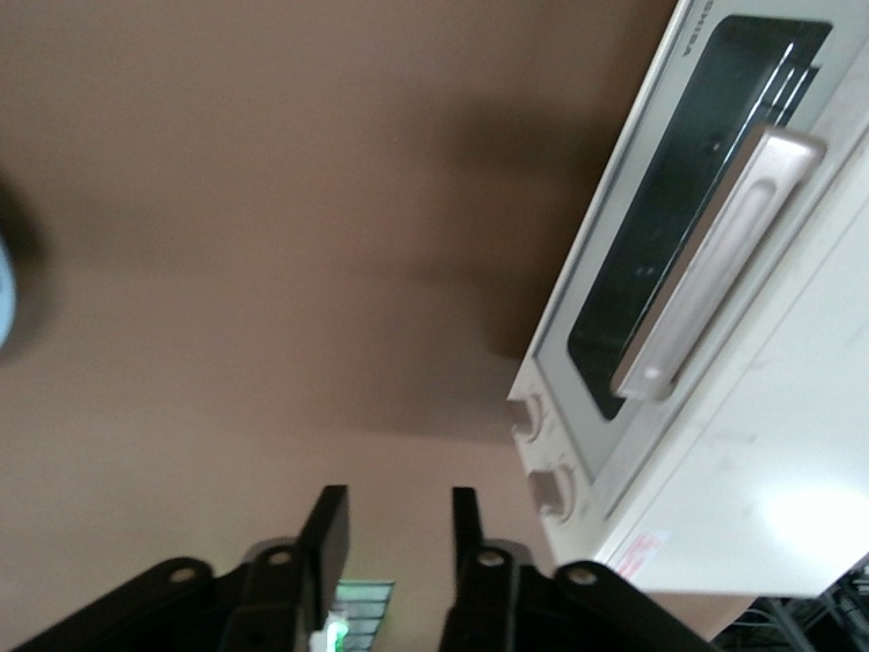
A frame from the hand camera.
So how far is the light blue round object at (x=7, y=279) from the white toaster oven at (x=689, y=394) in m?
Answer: 0.429
